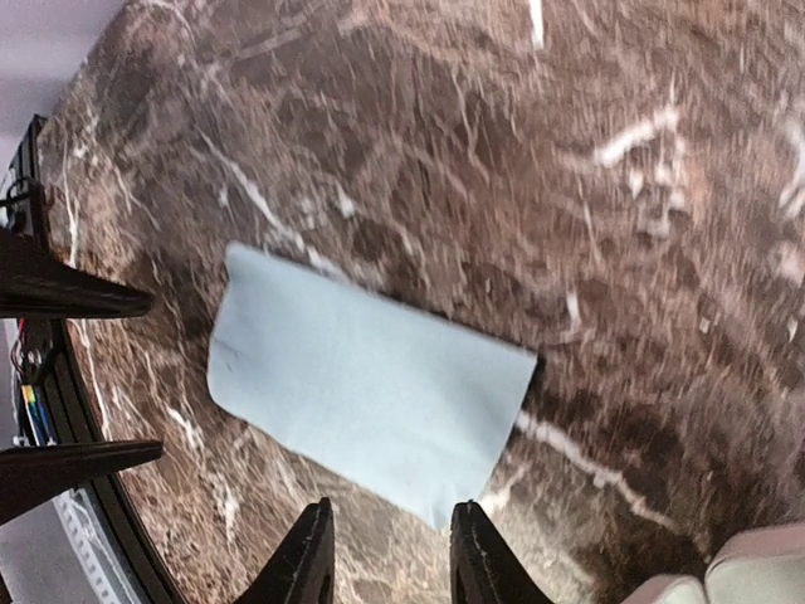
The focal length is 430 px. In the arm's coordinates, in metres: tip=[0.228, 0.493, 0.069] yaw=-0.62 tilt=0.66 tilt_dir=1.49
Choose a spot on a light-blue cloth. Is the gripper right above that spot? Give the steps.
Light-blue cloth: at (400, 399)
Spot straight below the gripper: (451, 465)
Error right in the picture: about -0.018 m
Error up in the picture: about 0.024 m
Picture right, in the arm's axes = (cos(yaw), sin(yaw)) = (cos(-0.62), sin(-0.62)) = (0.814, -0.581)
Picture up, in the arm's axes = (-sin(yaw), cos(yaw)) = (0.581, 0.814)
Move = error right * picture right + error up * picture up = -0.018 * (0.814, -0.581) + 0.024 * (0.581, 0.814) = (-0.001, 0.030) m
Goal = tip + move = (0.228, 0.493) + (-0.001, 0.030) = (0.227, 0.523) m
Length of the move = sqrt((-0.001)^2 + 0.030^2) = 0.030 m
Lined up (within 0.02 m)? 0.030 >= 0.02, so no
